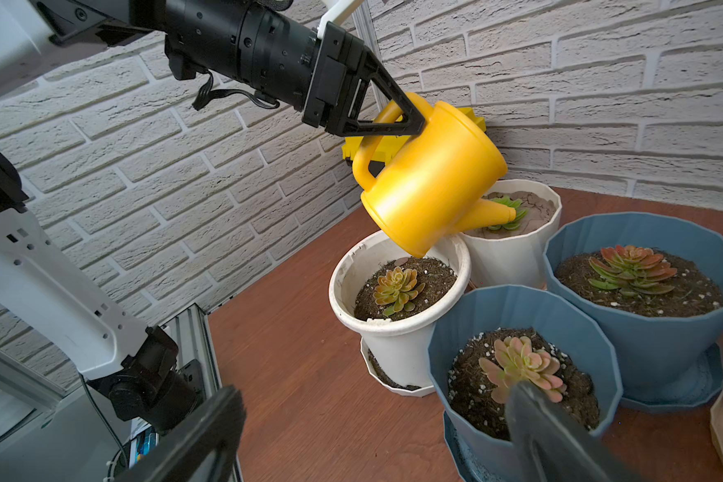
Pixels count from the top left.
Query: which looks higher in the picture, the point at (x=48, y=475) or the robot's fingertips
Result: The robot's fingertips
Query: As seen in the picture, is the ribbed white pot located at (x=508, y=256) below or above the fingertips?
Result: Above
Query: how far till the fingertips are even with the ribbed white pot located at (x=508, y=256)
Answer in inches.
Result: 9.2 inches
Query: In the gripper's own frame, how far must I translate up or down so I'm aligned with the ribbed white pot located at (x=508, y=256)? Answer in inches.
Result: Down: 3.0 inches
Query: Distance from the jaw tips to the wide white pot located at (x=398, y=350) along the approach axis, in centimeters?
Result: 15.6 centimeters
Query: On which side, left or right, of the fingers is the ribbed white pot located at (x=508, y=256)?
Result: Right
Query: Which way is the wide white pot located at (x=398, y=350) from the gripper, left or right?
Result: Right
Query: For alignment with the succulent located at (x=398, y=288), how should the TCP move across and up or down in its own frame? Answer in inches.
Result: Right: 0.9 inches, down: 4.3 inches
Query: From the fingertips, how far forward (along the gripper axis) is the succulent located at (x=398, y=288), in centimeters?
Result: 21.8 centimeters
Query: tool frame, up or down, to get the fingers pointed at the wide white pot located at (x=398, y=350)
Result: Down
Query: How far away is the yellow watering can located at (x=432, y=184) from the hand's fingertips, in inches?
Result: 7.7 inches
